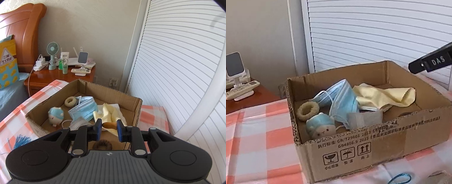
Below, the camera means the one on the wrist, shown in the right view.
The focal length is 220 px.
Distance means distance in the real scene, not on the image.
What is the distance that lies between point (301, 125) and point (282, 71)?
742 millimetres

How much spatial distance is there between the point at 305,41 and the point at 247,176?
2.881 ft

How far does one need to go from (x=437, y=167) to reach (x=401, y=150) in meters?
0.07

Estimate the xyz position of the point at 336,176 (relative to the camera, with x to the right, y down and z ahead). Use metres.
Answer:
(-0.003, 0.121, 0.300)

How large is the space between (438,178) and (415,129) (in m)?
0.08

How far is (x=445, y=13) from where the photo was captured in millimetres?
521

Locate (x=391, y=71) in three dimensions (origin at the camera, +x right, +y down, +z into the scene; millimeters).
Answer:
(124, -52, 524)

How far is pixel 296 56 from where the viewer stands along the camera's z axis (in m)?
1.10

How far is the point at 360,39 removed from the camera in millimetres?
807

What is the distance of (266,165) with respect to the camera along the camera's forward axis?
1.101 feet

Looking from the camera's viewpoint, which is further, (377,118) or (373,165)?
(377,118)

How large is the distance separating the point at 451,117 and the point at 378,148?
0.14m

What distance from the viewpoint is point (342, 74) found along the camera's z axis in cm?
51.1

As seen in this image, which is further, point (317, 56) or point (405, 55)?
point (317, 56)

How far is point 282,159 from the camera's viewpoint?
348 mm

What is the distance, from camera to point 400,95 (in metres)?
0.43

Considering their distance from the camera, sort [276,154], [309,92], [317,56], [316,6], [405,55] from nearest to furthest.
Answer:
1. [276,154]
2. [309,92]
3. [405,55]
4. [316,6]
5. [317,56]

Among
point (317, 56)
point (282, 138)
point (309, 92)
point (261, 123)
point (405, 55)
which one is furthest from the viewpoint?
point (317, 56)

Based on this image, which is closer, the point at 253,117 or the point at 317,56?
the point at 253,117

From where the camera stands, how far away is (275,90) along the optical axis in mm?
1105

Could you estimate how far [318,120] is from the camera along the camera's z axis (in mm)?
332

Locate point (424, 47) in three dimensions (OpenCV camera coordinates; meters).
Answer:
(0.249, -0.139, 0.611)

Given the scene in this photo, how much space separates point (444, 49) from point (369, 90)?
0.24 m
